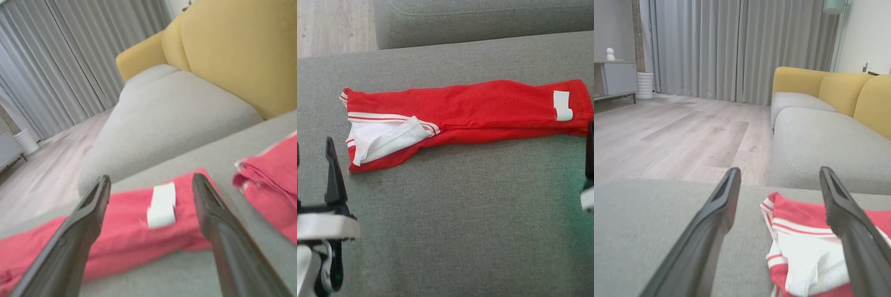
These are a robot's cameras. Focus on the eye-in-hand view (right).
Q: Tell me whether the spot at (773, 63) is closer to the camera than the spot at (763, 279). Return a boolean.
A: False
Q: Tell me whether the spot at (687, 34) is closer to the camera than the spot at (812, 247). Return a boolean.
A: False
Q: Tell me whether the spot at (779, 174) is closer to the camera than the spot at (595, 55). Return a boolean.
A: True
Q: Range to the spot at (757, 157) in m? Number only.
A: 1.45
